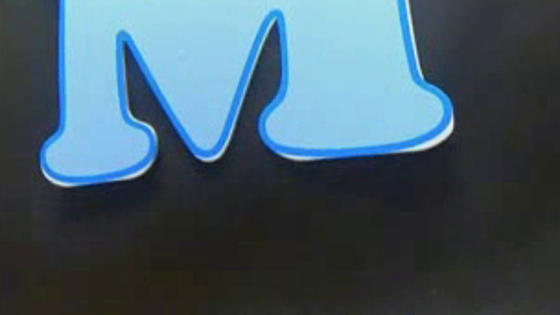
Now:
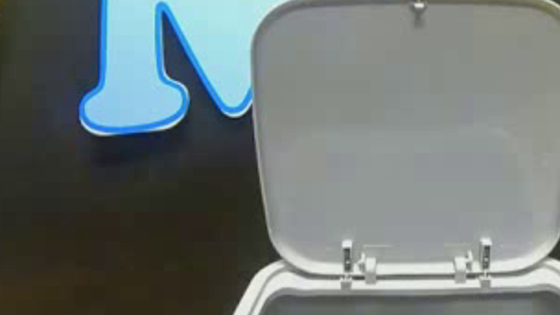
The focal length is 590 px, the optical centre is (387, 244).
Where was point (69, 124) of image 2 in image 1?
[32, 174]
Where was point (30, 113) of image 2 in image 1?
out of view
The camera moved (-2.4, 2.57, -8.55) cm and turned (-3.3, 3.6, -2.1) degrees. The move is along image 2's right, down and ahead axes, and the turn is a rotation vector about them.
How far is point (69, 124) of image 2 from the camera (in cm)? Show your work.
Same point in image 1: (32, 174)
Lens distortion: too large to triangulate
Depth ≈ 53.6 cm
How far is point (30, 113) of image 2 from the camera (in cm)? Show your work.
Same point in image 1: out of view, so can't triangulate
Depth ≈ 52.9 cm
